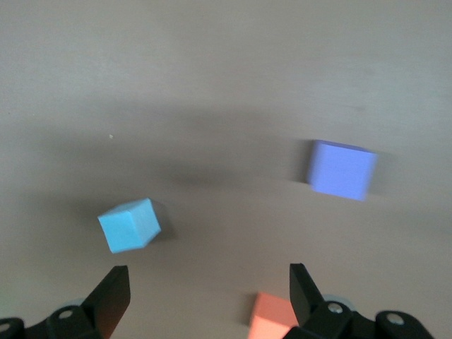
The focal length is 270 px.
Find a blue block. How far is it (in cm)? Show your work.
Pixel: (129, 225)
Opposite edges: (105, 236), (157, 217)
Span in the image = sqrt((157 - 105)**2 + (236 - 217)**2) = 55 px
Physical span ~ 8.5 cm
Distance = focal length * physical span / span in the image = 270 * 8.5 / 55 = 41.7 cm
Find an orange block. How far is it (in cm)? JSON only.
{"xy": [275, 318], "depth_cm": 41.2}
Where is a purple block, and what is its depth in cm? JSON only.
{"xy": [341, 169], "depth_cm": 32.5}
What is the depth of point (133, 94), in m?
0.423
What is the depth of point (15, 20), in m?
0.435
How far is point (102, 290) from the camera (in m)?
0.122
